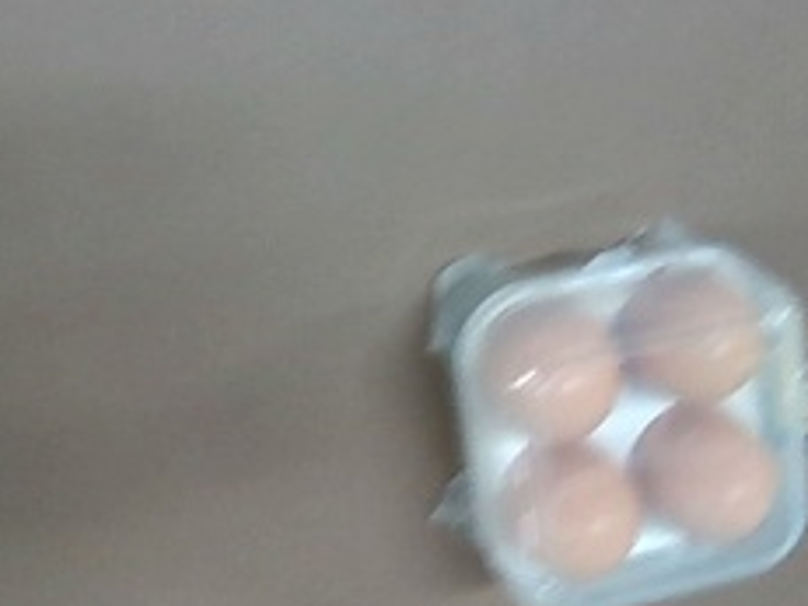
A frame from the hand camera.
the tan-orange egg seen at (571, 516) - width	43 mm
